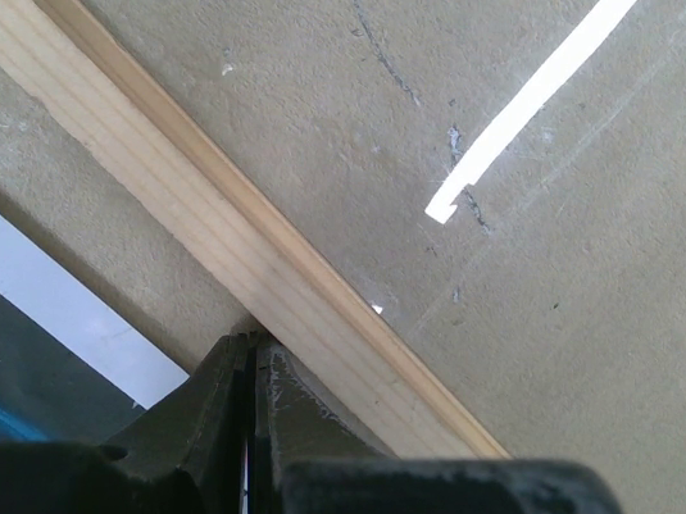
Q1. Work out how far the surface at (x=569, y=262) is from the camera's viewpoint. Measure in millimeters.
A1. Maybe 161 mm.

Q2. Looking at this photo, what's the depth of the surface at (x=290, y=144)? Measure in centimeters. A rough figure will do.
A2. Maybe 14 cm.

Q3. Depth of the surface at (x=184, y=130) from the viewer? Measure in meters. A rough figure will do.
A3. Roughly 0.13 m from the viewpoint.

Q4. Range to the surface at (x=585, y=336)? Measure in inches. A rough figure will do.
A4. The surface at (x=585, y=336) sits about 7 in away.

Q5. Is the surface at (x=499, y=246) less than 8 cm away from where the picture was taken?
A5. No

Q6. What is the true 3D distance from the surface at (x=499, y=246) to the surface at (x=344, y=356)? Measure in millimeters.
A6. 52 mm

